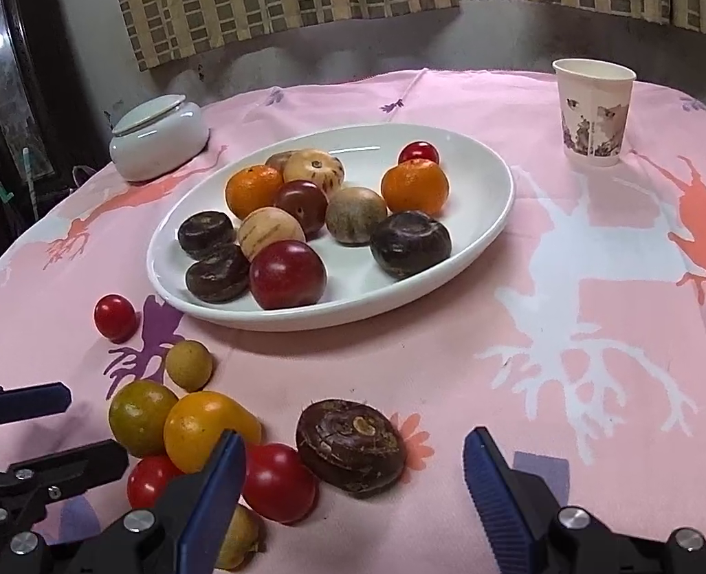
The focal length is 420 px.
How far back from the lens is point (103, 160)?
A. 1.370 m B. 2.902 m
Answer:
A
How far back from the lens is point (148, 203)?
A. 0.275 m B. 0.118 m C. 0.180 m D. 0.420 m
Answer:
D
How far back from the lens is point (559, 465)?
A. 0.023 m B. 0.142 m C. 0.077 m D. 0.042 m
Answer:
B
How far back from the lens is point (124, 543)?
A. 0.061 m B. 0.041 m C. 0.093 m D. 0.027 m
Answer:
A
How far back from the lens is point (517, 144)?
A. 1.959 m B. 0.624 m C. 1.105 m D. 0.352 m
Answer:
D
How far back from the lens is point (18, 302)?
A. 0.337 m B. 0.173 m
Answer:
A
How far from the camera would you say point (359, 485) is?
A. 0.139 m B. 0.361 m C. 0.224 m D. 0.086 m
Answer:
A
